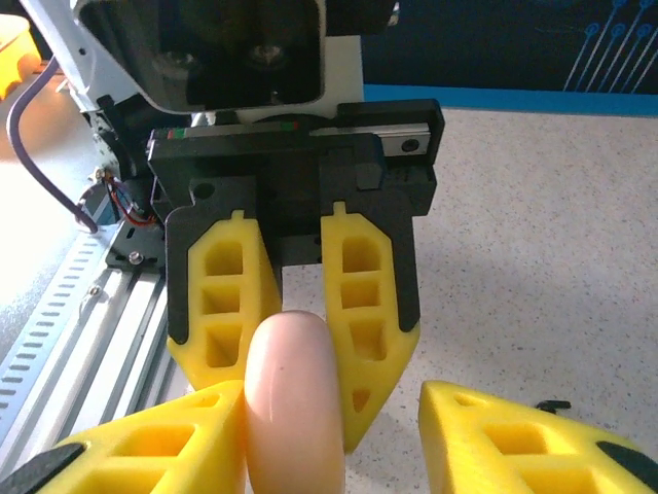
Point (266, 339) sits 9 cm from the camera.
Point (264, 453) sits 8 cm from the camera.
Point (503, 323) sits 38 cm from the camera.
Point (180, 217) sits 11 cm from the camera.
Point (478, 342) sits 37 cm from the camera.
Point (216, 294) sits 11 cm from the camera.
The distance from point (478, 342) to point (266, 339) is 33 cm.
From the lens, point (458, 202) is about 49 cm away.
